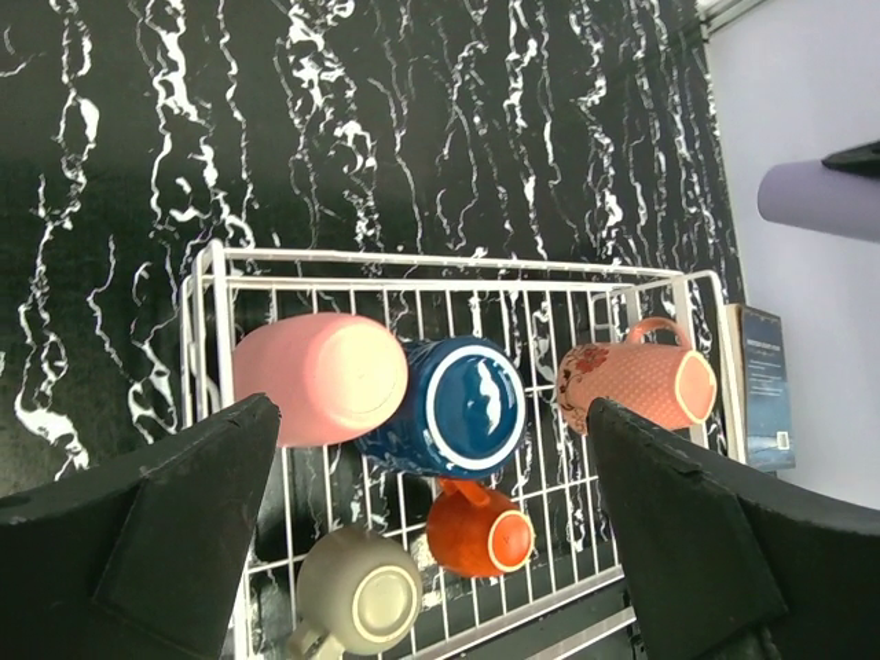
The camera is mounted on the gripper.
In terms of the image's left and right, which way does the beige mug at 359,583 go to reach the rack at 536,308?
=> right
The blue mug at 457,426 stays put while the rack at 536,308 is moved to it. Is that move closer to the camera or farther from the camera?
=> closer
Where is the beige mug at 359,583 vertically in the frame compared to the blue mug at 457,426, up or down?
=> down
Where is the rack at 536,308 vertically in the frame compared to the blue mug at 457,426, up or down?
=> up
